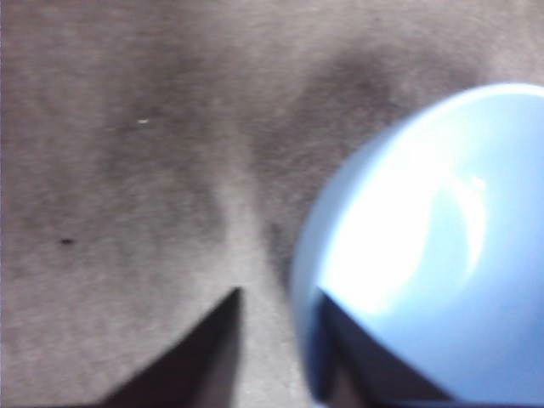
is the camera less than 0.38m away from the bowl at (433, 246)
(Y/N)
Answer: Y.
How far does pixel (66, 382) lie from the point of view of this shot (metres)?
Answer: Its depth is about 0.135m.
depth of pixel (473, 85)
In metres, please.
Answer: Looks like 0.178m.
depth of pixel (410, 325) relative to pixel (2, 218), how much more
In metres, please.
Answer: by 0.036m
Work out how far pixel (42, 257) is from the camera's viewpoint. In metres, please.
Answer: 0.128m, roughly.
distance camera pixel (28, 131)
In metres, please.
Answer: 0.122m or so.
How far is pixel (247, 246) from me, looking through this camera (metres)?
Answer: Its depth is about 0.151m.
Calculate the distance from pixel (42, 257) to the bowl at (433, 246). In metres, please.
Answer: 0.147m
